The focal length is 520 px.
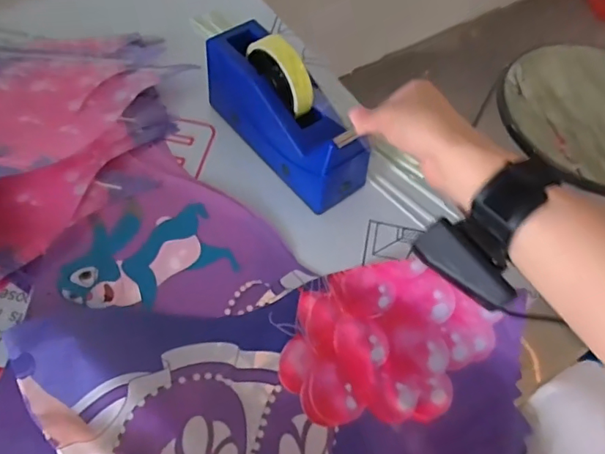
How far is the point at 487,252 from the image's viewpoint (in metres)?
0.335

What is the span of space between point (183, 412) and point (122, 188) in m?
0.247

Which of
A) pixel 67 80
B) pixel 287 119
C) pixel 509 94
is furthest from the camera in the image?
pixel 509 94

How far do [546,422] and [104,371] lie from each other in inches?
14.95

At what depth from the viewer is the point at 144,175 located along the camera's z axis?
556 mm

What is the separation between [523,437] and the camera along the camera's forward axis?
0.449m

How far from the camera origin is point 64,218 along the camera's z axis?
522 millimetres

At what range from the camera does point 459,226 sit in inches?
13.49

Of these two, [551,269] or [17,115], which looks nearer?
[551,269]

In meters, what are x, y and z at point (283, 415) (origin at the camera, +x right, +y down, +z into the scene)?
(-0.016, 0.159, 0.436)

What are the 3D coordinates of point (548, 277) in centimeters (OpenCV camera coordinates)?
(14.9, 3.1, 31.3)

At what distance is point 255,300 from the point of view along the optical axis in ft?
1.613

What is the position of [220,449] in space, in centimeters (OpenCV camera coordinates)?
(-6.5, 17.7, 40.9)

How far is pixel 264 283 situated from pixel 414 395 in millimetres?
171

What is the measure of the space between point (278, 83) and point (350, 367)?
0.283 m

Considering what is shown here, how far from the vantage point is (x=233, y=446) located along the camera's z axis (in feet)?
1.349

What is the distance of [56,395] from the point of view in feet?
1.398

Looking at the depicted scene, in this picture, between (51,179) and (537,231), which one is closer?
(537,231)

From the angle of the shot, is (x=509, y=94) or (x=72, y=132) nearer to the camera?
(x=72, y=132)

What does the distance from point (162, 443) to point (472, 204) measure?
0.296 m

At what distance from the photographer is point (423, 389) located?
453 mm

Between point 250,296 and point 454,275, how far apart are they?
0.216m

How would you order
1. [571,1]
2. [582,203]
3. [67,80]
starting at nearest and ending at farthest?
[582,203]
[67,80]
[571,1]
